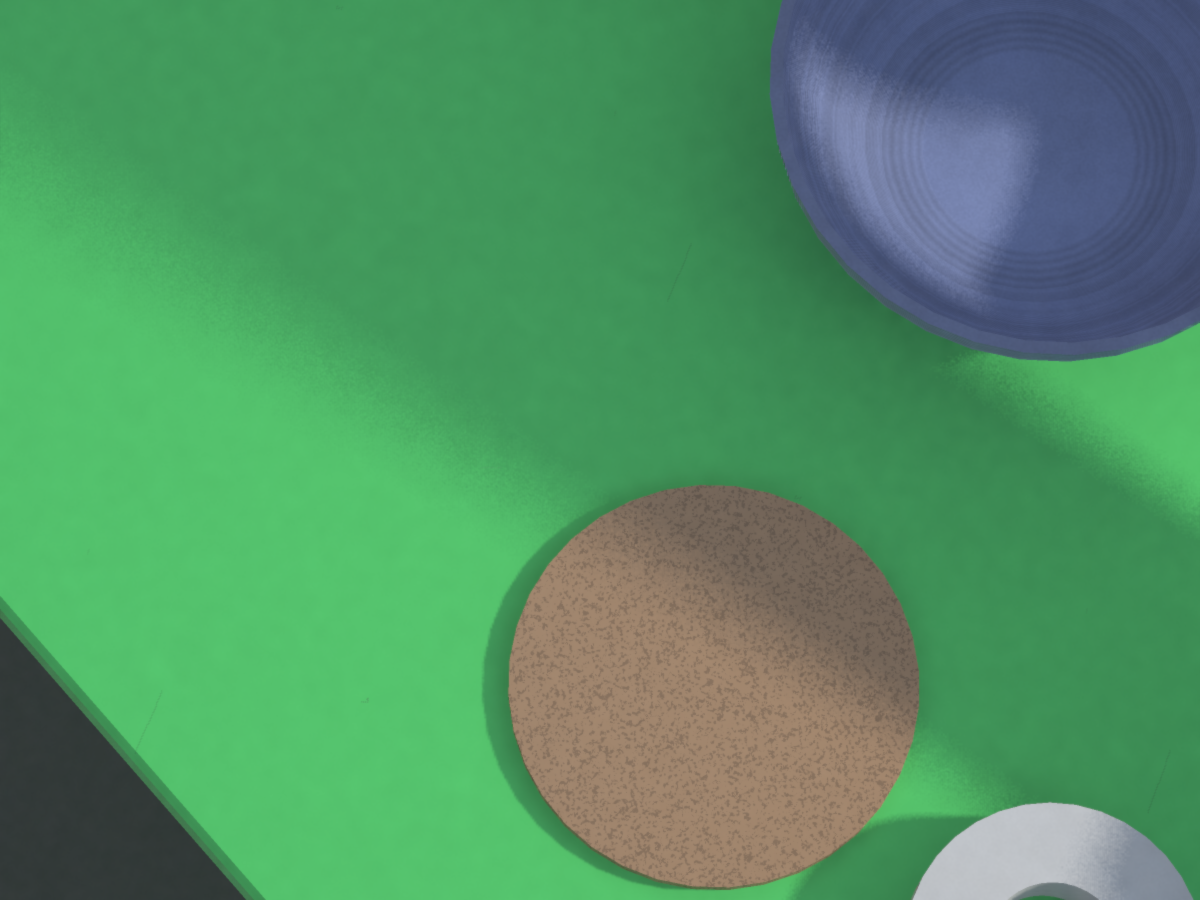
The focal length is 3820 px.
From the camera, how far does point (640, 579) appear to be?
3.019 ft

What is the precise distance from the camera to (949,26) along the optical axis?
0.96 metres

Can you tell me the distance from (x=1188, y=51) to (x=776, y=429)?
14.1 centimetres

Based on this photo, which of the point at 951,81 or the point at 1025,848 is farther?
the point at 951,81

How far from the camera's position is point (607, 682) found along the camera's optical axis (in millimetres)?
913

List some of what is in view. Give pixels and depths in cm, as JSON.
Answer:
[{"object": "coaster", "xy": [713, 687], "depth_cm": 91.3}]

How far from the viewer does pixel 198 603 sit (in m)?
0.92

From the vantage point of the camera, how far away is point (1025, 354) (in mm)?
893

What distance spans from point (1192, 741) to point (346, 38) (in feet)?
0.90

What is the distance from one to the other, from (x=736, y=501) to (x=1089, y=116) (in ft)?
0.44

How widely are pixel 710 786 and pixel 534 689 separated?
0.05 metres

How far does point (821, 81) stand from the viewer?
36.94 inches

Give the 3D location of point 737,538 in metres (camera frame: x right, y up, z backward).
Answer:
(0.033, -0.021, -0.924)

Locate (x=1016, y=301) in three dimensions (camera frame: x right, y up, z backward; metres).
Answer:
(0.102, 0.036, -0.937)

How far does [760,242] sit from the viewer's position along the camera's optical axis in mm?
949

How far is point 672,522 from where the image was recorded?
92.4 centimetres

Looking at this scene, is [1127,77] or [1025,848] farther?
[1127,77]
